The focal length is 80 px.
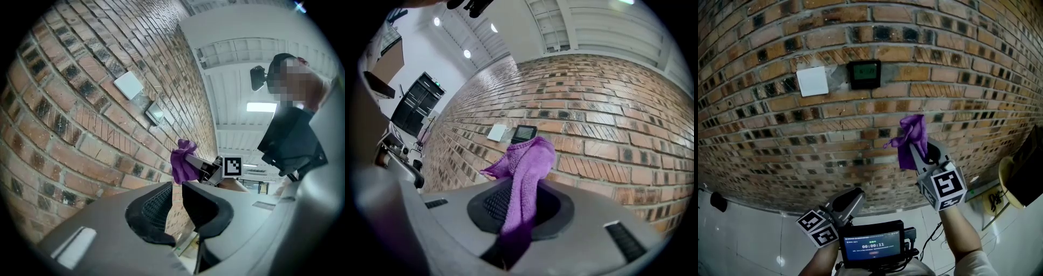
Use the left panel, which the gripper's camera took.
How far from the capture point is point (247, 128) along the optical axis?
5.004 feet

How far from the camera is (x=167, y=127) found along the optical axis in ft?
1.46

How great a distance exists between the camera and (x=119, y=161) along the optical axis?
248 millimetres

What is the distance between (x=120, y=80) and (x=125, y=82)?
1.7cm

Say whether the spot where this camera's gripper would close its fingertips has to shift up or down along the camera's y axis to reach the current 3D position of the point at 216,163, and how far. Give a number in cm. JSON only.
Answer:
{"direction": "down", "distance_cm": 2.8}

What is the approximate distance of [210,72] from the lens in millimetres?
999

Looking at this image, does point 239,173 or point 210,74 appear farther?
point 210,74

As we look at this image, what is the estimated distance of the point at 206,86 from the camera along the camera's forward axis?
1099 mm

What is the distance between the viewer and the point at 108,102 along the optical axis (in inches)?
8.26

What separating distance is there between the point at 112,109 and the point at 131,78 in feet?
0.47

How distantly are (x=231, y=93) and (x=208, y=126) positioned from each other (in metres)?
0.83

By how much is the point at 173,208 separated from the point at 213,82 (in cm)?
184.7

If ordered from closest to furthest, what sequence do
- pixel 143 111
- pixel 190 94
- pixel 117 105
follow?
pixel 117 105 < pixel 143 111 < pixel 190 94

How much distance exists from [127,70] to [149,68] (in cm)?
12.5

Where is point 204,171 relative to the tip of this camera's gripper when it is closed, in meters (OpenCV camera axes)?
(0.091, 0.056, 0.129)

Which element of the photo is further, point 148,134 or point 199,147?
point 199,147

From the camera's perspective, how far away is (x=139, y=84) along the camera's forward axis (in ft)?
0.93

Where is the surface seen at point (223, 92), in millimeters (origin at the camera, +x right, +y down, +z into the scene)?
(949, -851, 1275)

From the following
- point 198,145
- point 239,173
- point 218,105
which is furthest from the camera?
point 218,105

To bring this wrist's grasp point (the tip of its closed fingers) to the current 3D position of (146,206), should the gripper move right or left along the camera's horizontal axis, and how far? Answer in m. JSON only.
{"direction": "left", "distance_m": 0.030}

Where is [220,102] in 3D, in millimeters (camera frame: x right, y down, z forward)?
(980, -725, 1479)

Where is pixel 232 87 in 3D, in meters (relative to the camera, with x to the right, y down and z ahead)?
(1.046, -0.887, 1.121)

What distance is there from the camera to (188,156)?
0.28m

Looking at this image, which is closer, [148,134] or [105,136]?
[105,136]

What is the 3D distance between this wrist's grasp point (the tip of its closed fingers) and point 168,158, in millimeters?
360

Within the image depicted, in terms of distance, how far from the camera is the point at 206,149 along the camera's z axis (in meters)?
1.14

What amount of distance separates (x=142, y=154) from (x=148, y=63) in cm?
42.3
